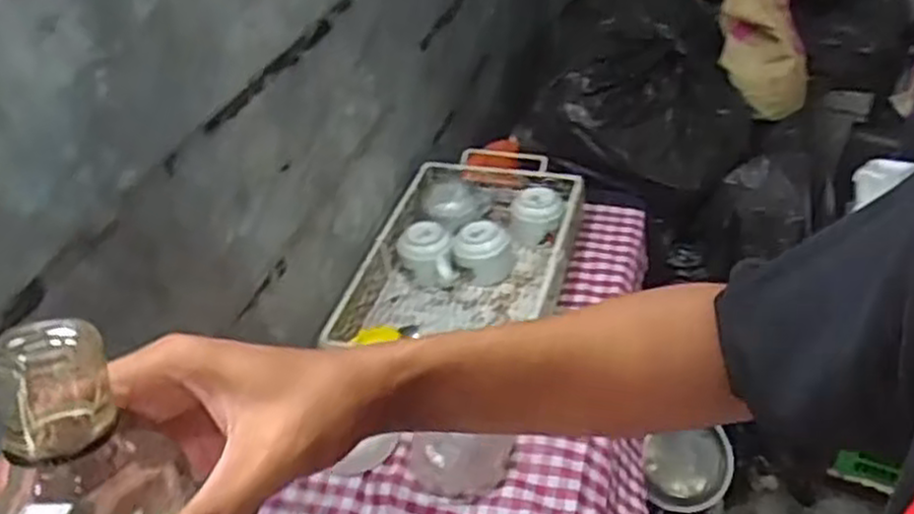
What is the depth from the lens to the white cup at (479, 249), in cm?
107.6
